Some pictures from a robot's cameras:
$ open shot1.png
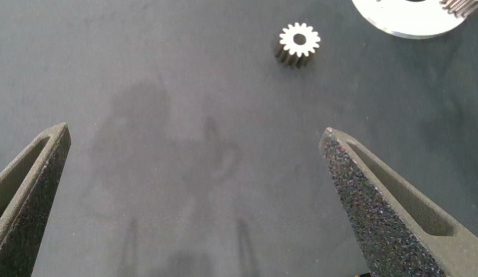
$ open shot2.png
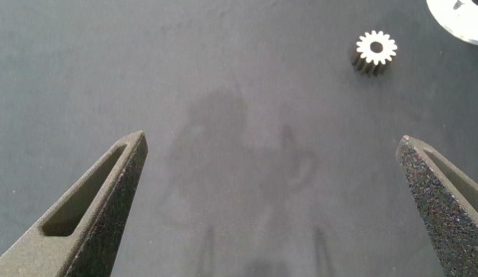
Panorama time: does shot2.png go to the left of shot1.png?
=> yes
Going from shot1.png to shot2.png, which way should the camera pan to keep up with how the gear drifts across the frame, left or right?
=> right
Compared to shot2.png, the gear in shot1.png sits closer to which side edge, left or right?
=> left
